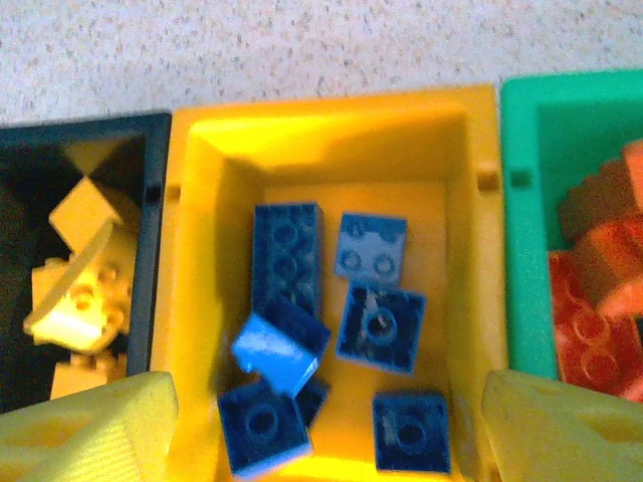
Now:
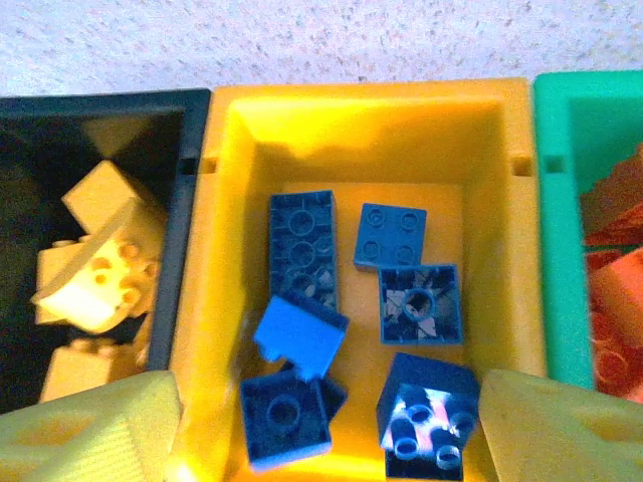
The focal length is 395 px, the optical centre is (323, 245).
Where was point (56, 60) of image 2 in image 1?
[40, 70]
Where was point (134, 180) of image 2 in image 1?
[116, 194]
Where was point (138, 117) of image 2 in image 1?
[107, 139]
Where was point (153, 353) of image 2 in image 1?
hidden
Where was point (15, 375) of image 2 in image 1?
[22, 387]
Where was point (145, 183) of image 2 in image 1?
[130, 193]
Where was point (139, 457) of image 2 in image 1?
on the gripper
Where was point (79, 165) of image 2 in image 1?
[62, 184]
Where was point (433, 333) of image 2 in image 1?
moved
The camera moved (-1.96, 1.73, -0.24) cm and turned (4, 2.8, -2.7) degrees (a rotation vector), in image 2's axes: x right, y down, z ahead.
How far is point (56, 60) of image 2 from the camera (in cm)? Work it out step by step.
In image 1: (40, 70)
Lens distortion: small
With the camera's turn undone = (40, 70) rotated by (-4, -2.8, 2.7) degrees = (27, 83)
Disparity in x = 27 - 56 = -29 px
Pixels from centre = 27 - 323 = -296 px
Depth = (focal length * move right - pixels from centre * move ahead) / disparity = (395 * (-1.96) - (-296) * (-0.24)) / (-29) = (-774.2 - 71.04) / (-29) = -845.24 / (-29) = 29.1 cm
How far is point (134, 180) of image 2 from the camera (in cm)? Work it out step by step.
In image 1: (116, 194)
Lens distortion: small
With the camera's turn undone = (116, 194) rotated by (-4, -2.8, 2.7) degrees = (94, 211)
Disparity in x = 94 - 134 = -40 px
Pixels from centre = 94 - 323 = -229 px
Depth = (focal length * move right - pixels from centre * move ahead) / disparity = (395 * (-1.96) - (-229) * (-0.24)) / (-40) = (-774.2 - 54.96) / (-40) = -829.16 / (-40) = 20.7 cm
